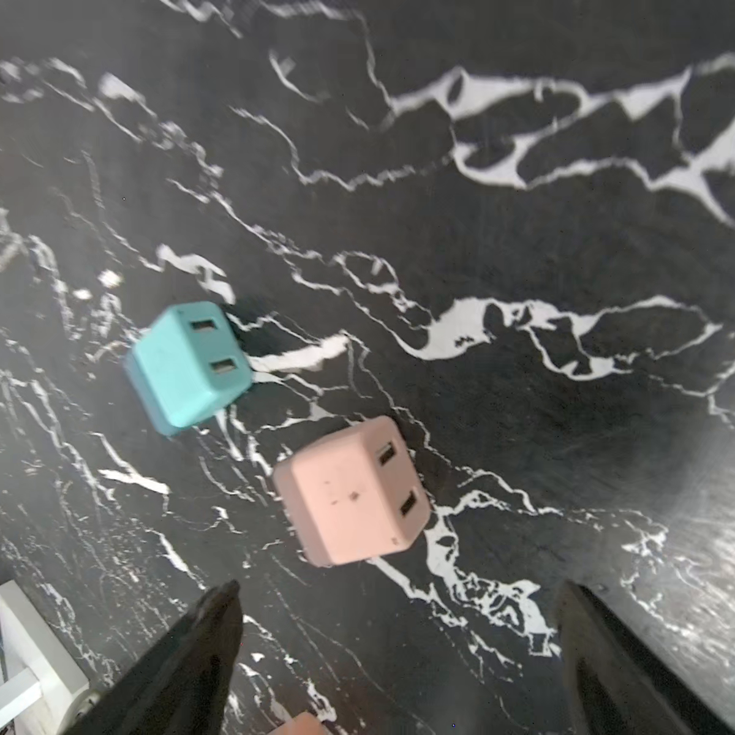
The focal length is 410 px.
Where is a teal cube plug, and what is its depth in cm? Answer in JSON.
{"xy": [189, 371], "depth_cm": 16.9}
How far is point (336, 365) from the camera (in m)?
0.164
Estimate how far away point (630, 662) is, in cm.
6.7
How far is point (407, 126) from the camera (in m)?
0.128
